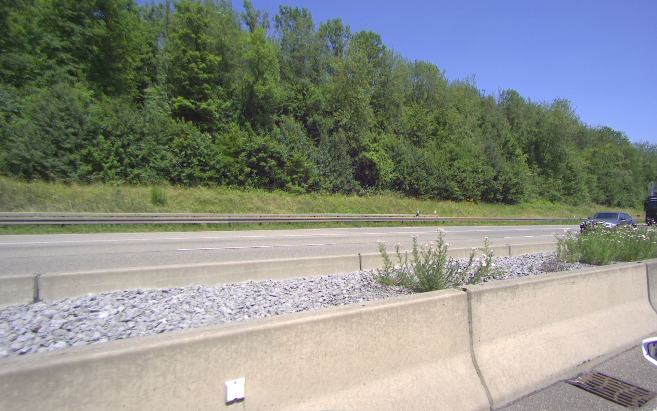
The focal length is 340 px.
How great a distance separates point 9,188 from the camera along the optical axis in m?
18.0

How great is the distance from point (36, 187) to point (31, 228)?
17.6 feet

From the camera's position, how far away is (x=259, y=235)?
1521 cm

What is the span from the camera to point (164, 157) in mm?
23792

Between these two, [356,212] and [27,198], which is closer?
[27,198]

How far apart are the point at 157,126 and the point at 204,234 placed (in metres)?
14.4

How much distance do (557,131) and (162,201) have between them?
6614cm

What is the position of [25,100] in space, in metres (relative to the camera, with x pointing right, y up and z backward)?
(-19.53, 6.62, -21.54)

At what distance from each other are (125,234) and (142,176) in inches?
441

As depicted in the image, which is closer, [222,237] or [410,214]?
[222,237]

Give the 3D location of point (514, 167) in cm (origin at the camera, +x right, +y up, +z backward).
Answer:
(2608, 547, -4781)

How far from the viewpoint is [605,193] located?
71572 millimetres

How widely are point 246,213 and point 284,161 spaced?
782 centimetres

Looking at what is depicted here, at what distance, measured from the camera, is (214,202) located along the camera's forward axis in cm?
2370

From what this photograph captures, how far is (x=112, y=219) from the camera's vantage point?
17.1 metres

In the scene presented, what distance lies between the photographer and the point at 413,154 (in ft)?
128

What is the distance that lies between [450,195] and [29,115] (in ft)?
134

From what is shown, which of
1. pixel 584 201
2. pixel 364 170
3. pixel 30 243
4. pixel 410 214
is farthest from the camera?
pixel 584 201

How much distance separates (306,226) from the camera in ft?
72.3

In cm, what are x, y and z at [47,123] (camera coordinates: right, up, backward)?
(-1810, 518, -2149)

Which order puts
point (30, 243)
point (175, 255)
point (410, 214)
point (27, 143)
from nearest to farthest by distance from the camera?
point (175, 255), point (30, 243), point (27, 143), point (410, 214)

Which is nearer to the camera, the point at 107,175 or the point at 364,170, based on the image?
the point at 107,175

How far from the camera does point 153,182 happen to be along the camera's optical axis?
2408 cm
